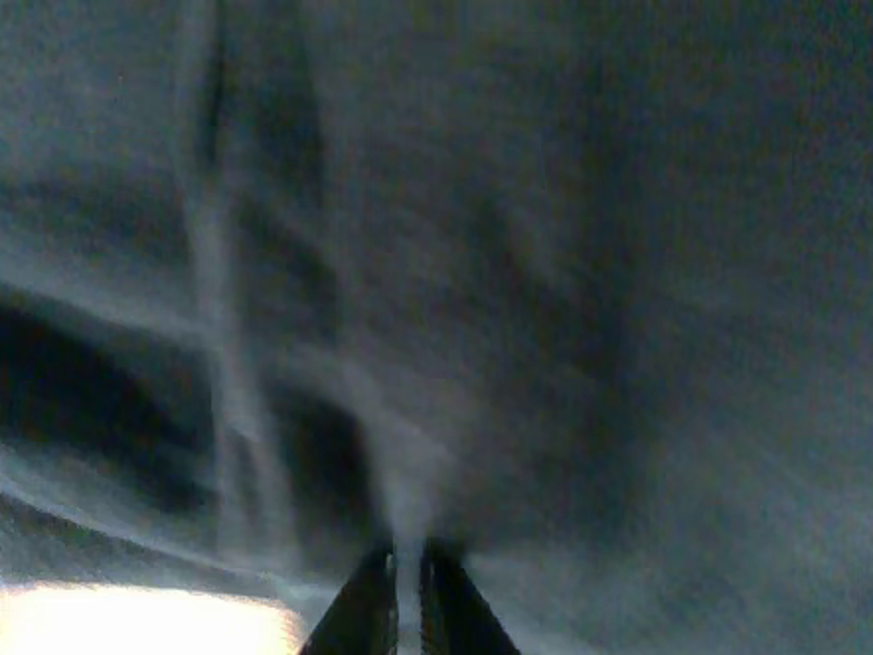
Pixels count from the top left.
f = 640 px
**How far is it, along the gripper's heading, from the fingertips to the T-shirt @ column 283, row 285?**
approx. 1.2 cm

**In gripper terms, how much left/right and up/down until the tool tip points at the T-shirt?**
left 1.7 cm, up 4.3 cm

